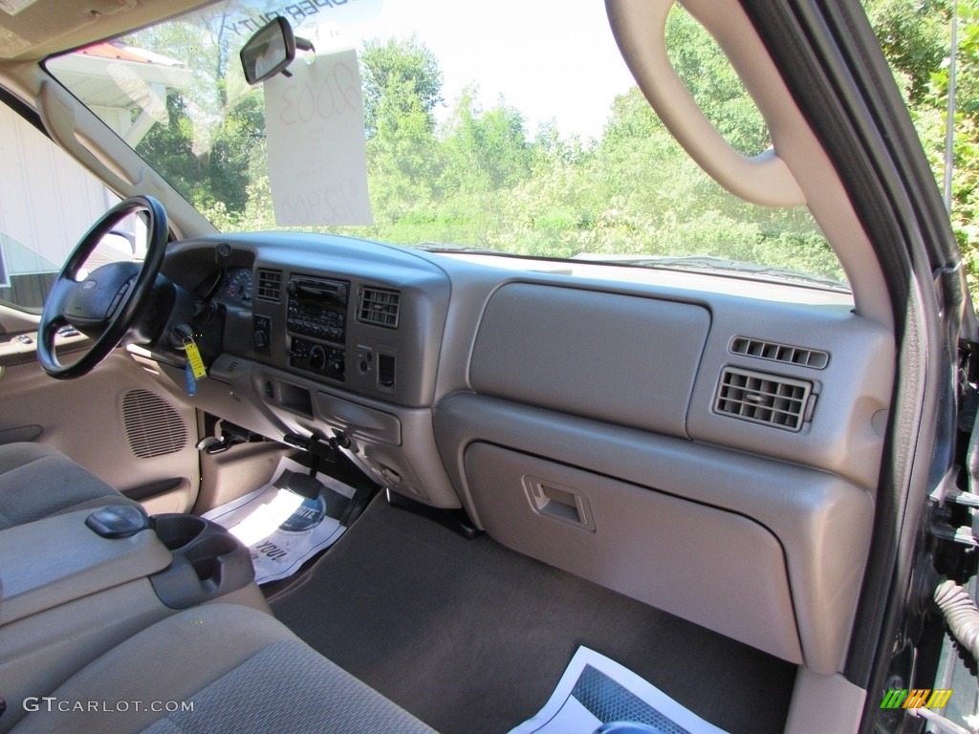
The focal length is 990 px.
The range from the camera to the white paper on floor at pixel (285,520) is 91 inches.
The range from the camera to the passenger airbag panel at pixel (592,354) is 58 inches.
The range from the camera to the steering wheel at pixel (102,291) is 71 inches.
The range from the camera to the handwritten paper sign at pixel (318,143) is 76 inches.
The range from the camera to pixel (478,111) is 76 inches.
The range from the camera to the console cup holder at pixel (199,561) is 60 inches.
